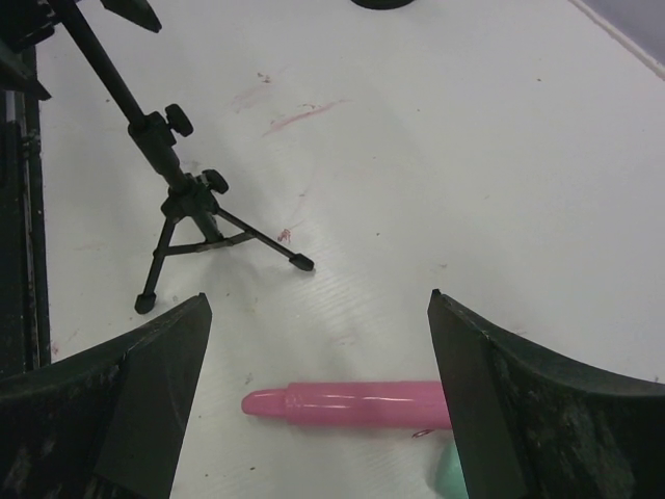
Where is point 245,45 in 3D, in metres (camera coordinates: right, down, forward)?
(-0.121, -0.278, 0.546)

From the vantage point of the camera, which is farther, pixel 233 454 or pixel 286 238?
pixel 286 238

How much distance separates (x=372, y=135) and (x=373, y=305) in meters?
0.199

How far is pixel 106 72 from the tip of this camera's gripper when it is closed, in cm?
18.3

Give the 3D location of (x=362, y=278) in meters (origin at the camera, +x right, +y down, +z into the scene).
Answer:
(0.025, 0.024, 0.375)

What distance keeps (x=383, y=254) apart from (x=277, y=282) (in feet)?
0.336

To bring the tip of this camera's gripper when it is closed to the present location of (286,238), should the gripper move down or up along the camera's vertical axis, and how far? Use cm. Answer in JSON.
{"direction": "up", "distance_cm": 3.3}

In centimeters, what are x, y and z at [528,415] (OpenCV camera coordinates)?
(3.5, 3.0, 7.4)

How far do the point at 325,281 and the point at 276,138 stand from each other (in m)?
0.187

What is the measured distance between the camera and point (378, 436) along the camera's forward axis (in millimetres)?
312

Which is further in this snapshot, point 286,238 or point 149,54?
point 149,54

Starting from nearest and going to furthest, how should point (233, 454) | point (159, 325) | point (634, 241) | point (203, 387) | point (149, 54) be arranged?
point (159, 325) < point (233, 454) < point (203, 387) < point (634, 241) < point (149, 54)

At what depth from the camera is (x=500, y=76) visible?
48.5 cm

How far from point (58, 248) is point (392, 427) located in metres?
0.369

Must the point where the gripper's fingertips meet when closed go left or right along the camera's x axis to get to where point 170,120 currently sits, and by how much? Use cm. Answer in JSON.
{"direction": "left", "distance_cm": 10.1}

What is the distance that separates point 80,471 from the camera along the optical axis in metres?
0.074

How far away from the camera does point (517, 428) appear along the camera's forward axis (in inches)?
3.09

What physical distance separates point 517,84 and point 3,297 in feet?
1.954

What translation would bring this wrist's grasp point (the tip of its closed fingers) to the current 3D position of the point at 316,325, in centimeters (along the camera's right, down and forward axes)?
(-1.0, 4.5, 20.7)

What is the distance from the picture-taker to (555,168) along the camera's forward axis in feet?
1.369

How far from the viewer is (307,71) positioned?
51.3cm

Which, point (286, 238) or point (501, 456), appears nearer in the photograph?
point (501, 456)

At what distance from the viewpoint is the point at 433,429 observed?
310 mm

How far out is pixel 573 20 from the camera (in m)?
0.526

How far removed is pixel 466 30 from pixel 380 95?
0.535 ft

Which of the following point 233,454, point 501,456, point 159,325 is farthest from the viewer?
point 233,454

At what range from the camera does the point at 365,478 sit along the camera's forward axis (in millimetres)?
299
